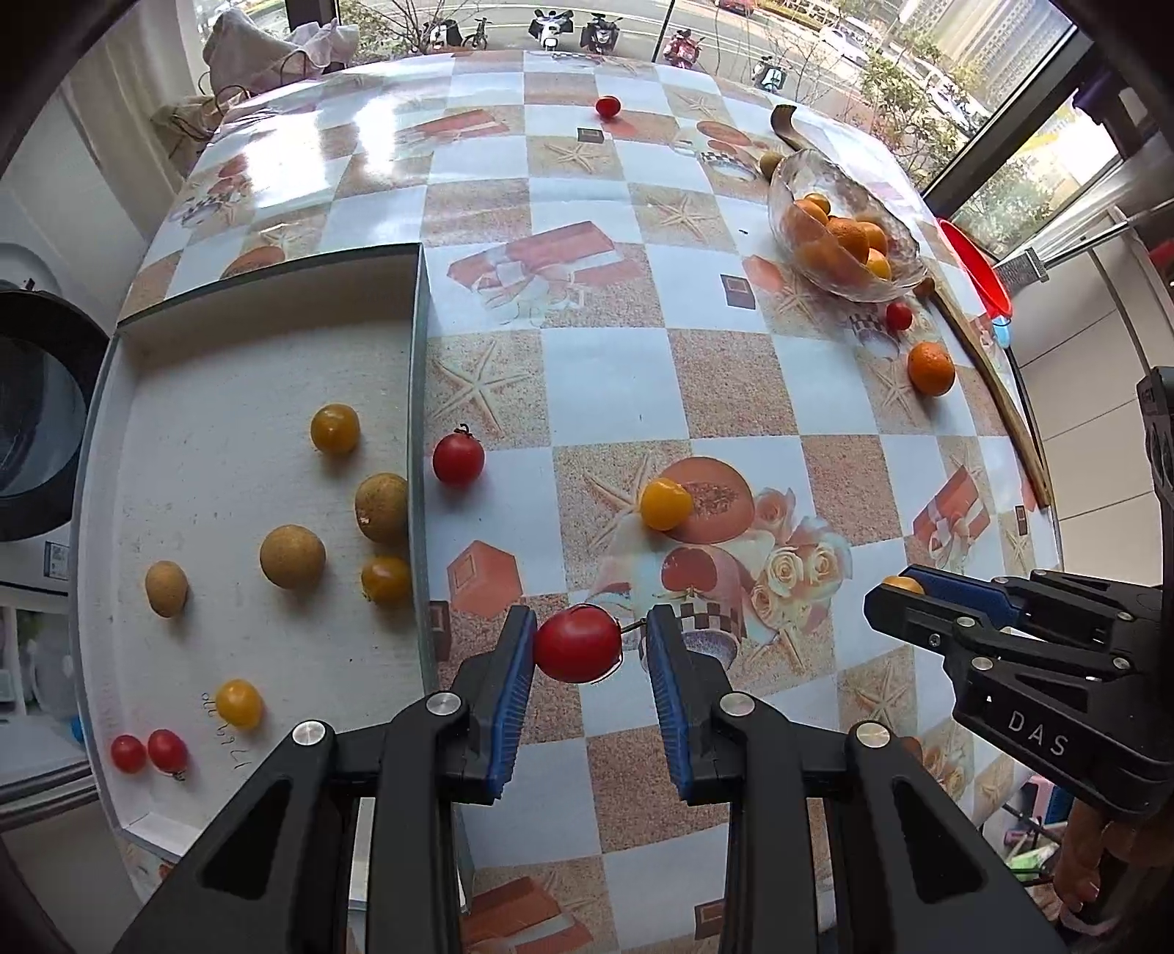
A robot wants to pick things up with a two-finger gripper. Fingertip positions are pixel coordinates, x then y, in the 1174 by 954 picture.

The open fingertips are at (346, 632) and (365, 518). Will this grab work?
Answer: No

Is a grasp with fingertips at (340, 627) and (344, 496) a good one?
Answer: No

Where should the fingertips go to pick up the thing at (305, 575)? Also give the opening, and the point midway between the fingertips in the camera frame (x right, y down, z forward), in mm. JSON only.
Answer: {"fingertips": [[293, 616], [316, 507]], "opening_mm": 48, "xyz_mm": [-120, 25, 161]}

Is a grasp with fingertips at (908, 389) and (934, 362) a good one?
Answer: Yes

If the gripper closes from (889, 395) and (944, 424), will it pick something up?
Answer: No

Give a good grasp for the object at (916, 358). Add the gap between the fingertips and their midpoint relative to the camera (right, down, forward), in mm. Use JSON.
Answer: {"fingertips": [[900, 338], [943, 412]], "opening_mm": 61, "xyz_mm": [235, -90, 249]}

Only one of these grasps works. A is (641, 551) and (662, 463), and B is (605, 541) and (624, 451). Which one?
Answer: A

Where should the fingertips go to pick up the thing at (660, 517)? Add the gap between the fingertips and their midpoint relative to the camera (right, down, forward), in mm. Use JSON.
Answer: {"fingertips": [[630, 468], [685, 549]], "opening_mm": 43, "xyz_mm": [29, 3, 197]}

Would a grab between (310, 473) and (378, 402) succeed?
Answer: Yes

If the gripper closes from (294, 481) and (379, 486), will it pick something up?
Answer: No

